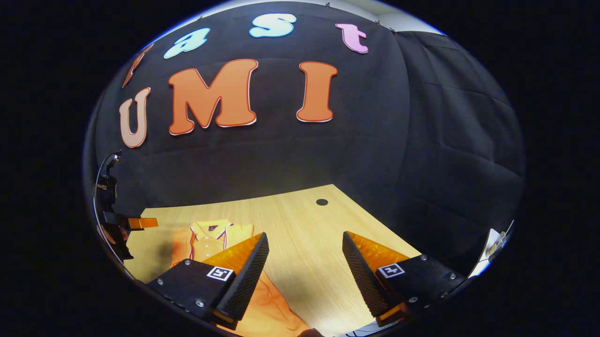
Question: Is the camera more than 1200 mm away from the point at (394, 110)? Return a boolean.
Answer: false

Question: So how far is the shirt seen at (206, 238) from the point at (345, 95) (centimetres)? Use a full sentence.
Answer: The direct distance between the shirt seen at (206, 238) and the point at (345, 95) works out to 82.6 cm.

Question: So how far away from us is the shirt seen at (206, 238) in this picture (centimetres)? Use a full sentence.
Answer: From where the picture was taken, the shirt seen at (206, 238) is about 38.4 cm away.

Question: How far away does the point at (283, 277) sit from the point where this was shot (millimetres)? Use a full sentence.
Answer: The z-distance from the camera to the point at (283, 277) is 289 mm.

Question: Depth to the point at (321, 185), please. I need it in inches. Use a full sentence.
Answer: The point at (321, 185) appears at a camera distance of 30.4 in.

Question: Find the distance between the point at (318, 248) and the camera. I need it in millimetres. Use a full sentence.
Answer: From the lens, the point at (318, 248) is about 391 mm away.

